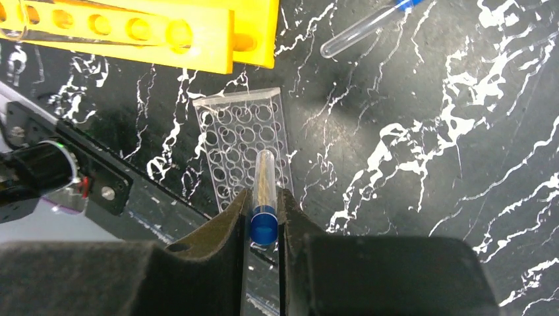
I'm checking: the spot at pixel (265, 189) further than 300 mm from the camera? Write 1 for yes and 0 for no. 0
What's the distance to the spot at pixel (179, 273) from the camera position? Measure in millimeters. 45 mm
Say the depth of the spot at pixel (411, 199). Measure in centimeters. 27.4 cm
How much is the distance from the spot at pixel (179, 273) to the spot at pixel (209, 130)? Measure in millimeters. 274 mm
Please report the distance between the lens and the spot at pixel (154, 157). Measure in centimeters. 34.3 cm
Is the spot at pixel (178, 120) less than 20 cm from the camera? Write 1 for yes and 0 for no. 0
